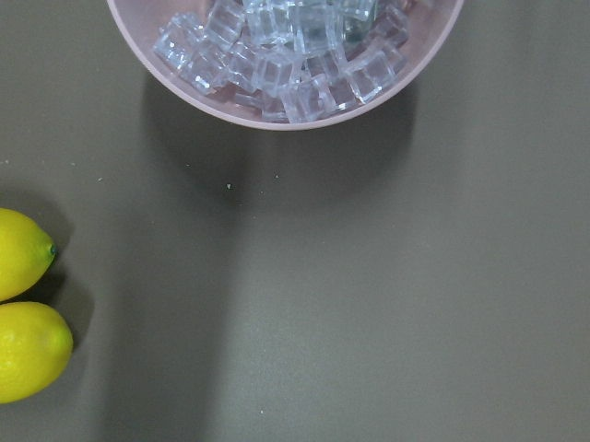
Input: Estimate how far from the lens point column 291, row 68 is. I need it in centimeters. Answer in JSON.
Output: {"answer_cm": 25.0}
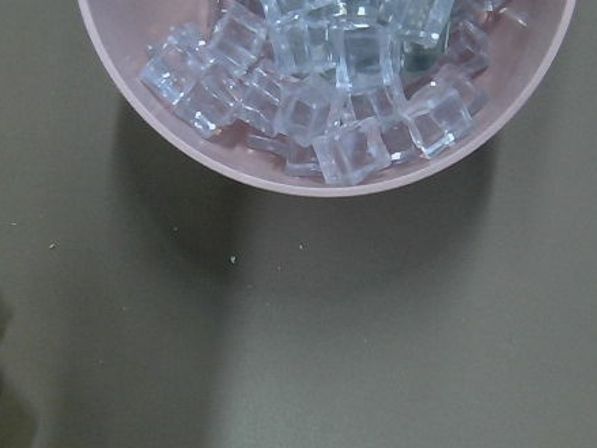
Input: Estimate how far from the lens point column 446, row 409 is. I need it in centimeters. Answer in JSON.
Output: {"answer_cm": 33.9}
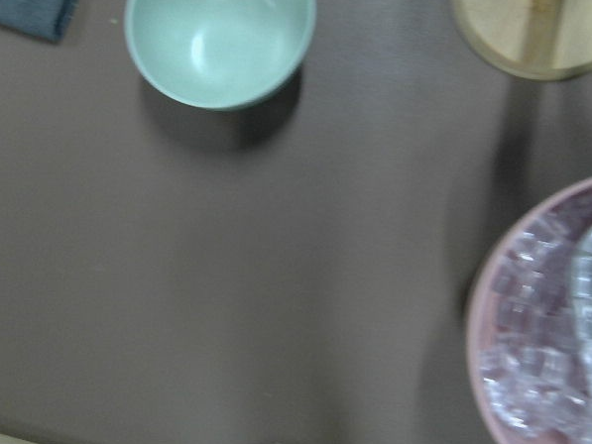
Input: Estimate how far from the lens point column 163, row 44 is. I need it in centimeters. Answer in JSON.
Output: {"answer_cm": 37.1}
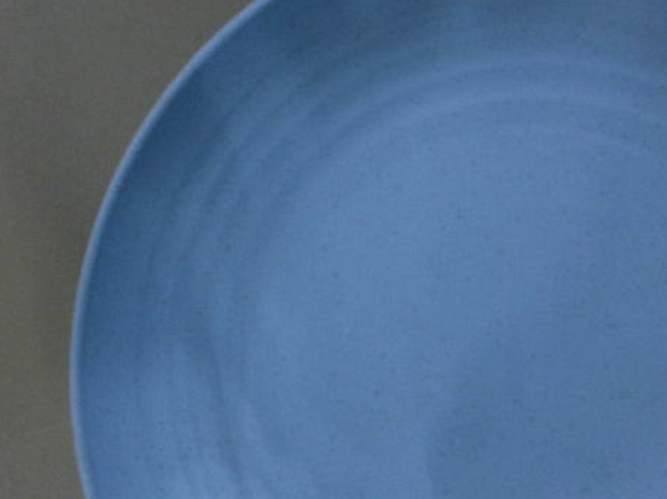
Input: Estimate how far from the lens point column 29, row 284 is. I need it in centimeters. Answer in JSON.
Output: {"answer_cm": 21.3}
